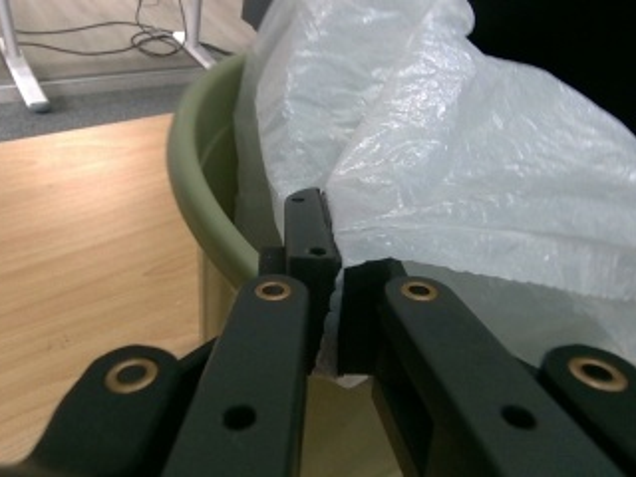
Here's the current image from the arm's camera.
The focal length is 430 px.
### I need to know if the bag at pixel 489,187 is closer than 5.3 centimetres to the camera. Answer yes or no.
no

### Estimate how far from the lens the spot at 96,187 is. Tell me briefly.
Looks like 39.0 centimetres.

### Which is nearest the camera out of the spot at 189,235 and the spot at 76,56? Tell me briefly.
Should be the spot at 189,235.

### dist the bag at pixel 489,187 to the spot at 120,40? Tell me briefly.
218.1 centimetres or so.

### Say the depth of the spot at 120,40. Tell me briefly.
About 188.8 centimetres from the camera.

